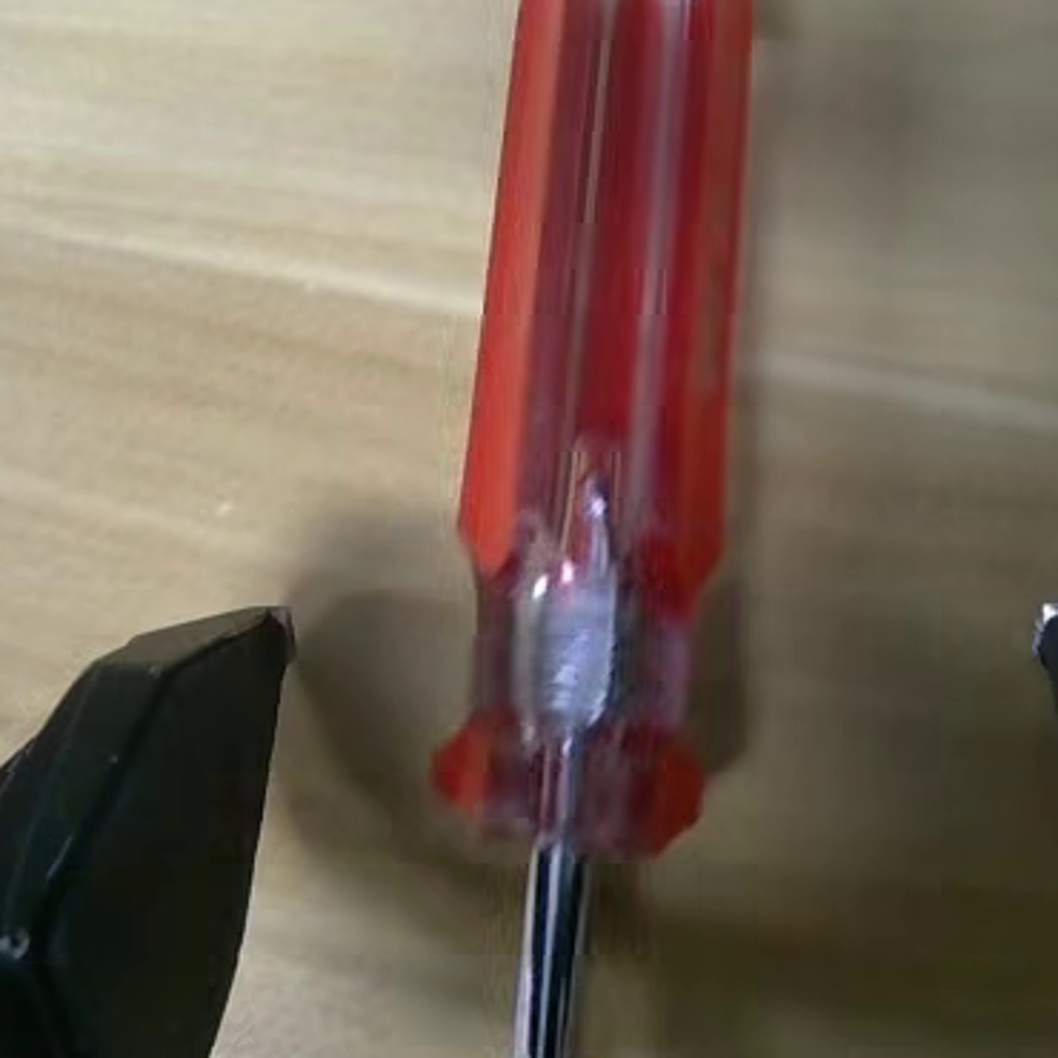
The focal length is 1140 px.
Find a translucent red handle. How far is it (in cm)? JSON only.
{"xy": [607, 427], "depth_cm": 9.8}
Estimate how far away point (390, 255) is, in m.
0.125
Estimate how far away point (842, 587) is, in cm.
11.0
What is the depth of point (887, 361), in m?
0.116
